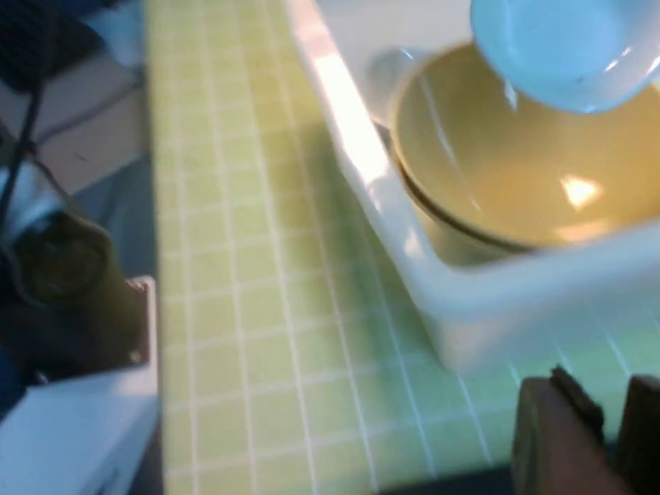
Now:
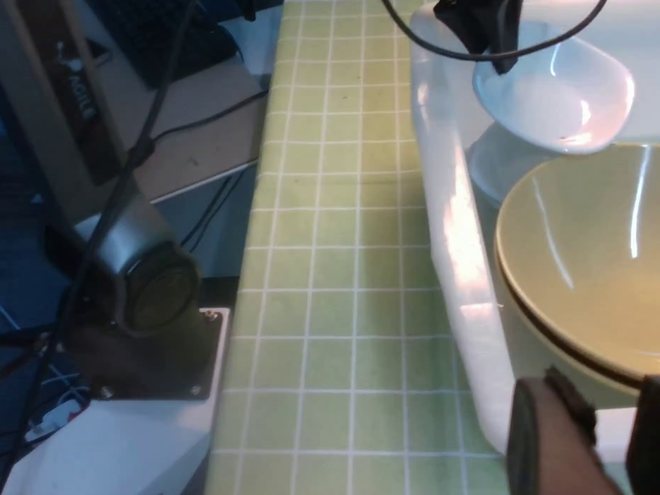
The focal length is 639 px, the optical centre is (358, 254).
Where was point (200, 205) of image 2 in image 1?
[96, 203]
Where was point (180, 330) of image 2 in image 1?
[106, 298]
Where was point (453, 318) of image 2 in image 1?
[370, 218]
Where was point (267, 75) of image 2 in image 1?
[140, 63]
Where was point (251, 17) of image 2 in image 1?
[112, 7]
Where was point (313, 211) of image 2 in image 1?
[217, 172]
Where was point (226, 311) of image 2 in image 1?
[150, 279]
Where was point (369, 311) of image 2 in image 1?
[290, 253]
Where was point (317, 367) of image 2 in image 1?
[250, 312]
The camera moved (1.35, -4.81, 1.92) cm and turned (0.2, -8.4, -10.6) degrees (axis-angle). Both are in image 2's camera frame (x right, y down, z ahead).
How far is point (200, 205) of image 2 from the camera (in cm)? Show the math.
Match in image 1: (96, 203)
Lens distortion: small
With the camera's turn undone = (96, 203) rotated by (-0.2, 8.4, 10.6) degrees = (212, 171)
Parallax in y = 171 - 205 = -34 px
Pixels from centre = 171 - 254 = -83 px
Depth = (focal length * move down - pixels from centre * move ahead) / parallax = (639 * (-4.81) - (-83) * 1.92) / (-34) = (-3073.59 - (-159.36)) / (-34) = -2914.23 / (-34) = 85.7 cm
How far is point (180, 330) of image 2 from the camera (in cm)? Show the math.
Match in image 1: (106, 298)
Lens distortion: small
With the camera's turn undone = (106, 298) rotated by (-0.2, 8.4, 10.6) degrees = (205, 262)
Parallax in y = 262 - 330 = -68 px
Pixels from centre = 262 - 254 = 8 px
Depth = (focal length * move down - pixels from centre * move ahead) / parallax = (639 * (-4.81) - 8 * 1.92) / (-68) = (-3073.59 - 15.36) / (-68) = -3088.95 / (-68) = 45.4 cm
